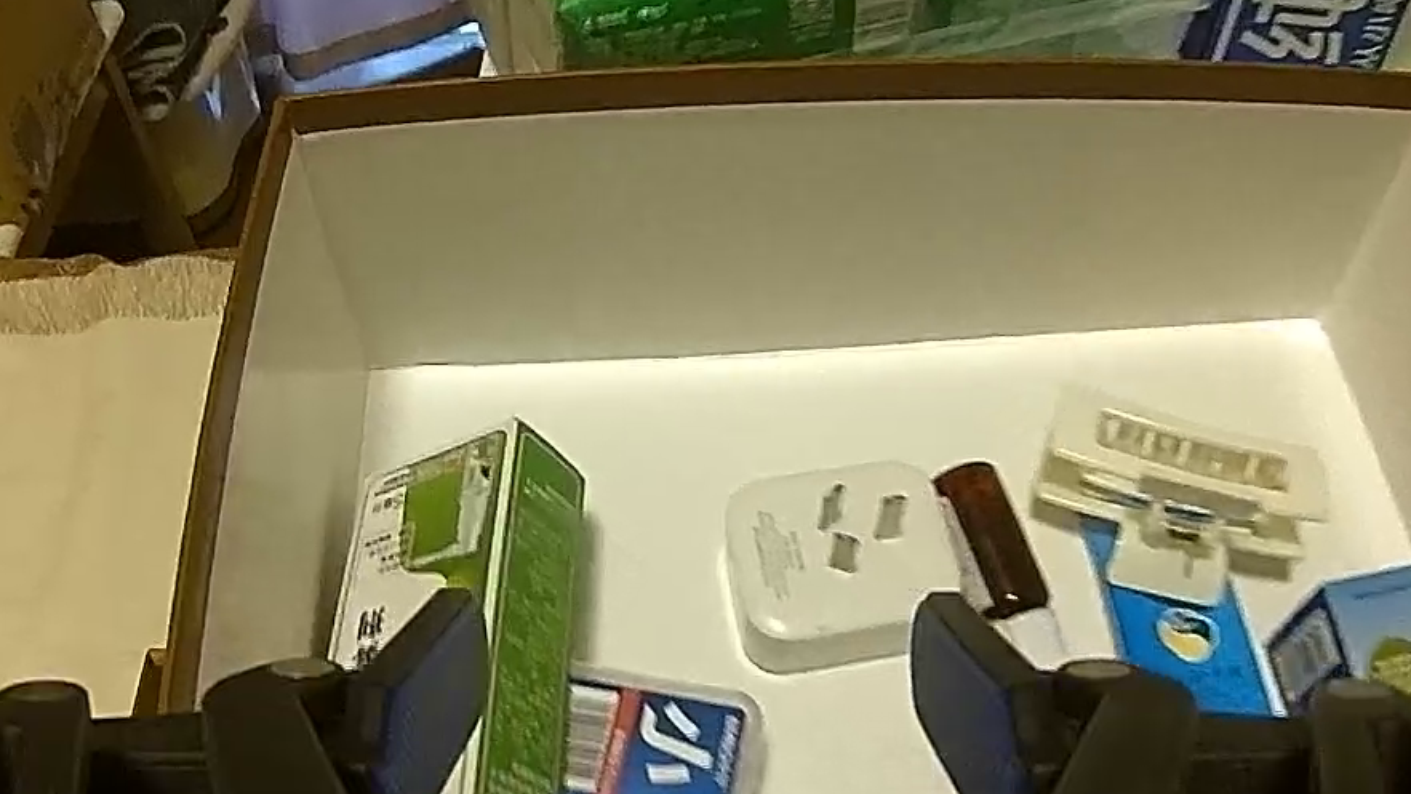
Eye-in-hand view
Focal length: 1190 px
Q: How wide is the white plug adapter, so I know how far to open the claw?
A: It measures about 6.1 cm.
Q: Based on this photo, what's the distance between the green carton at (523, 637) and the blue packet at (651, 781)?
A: That's roughly 4.6 cm.
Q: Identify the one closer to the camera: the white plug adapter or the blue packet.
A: It looks like the blue packet is nearer.
